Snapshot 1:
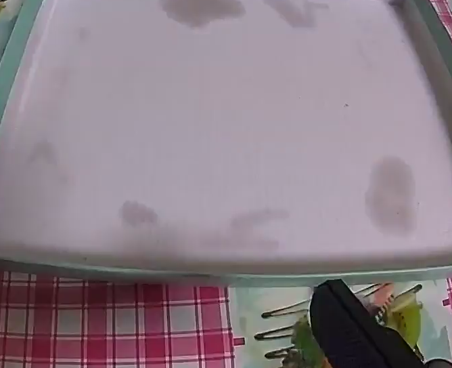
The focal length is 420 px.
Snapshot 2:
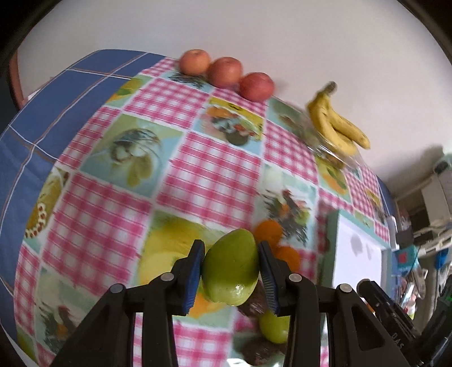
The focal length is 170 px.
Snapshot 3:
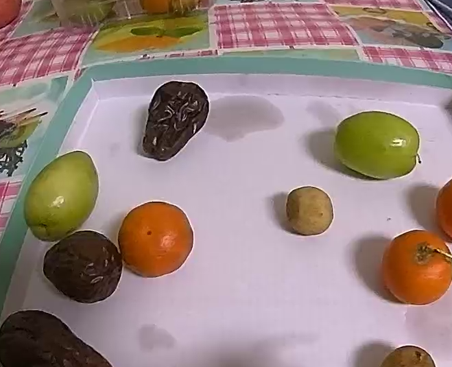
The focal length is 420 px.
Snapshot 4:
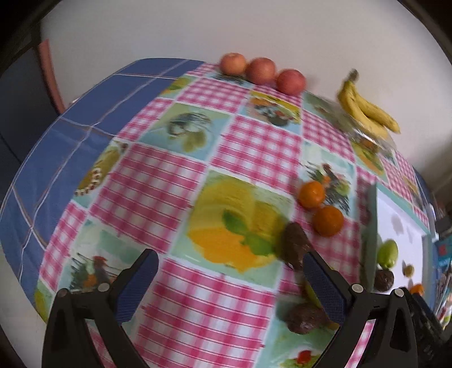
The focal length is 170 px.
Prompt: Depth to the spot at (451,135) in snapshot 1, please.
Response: 24.9 centimeters

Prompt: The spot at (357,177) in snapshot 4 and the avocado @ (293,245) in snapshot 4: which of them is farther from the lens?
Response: The spot at (357,177) in snapshot 4

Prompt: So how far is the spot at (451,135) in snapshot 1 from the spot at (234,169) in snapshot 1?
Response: 15.4 centimeters

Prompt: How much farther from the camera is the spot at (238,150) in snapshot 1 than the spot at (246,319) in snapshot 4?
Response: 8.1 centimeters

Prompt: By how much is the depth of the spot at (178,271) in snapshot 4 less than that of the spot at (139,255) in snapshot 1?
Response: 3.3 centimeters

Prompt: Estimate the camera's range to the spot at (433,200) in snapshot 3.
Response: 23.3 centimeters

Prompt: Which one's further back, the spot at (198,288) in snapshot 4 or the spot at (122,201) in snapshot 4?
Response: The spot at (122,201) in snapshot 4

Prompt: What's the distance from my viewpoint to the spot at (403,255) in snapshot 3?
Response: 17.8 centimeters

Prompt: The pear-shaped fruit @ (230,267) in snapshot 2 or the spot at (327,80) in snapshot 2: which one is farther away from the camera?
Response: The spot at (327,80) in snapshot 2

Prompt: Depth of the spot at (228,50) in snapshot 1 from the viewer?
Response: 25.8 centimeters

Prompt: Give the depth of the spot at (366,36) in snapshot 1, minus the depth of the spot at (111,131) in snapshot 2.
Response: 8.7 centimeters

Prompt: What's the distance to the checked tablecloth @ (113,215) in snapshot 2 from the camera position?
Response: 16.2 centimeters

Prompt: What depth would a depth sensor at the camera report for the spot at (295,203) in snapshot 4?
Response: 21.4 centimeters

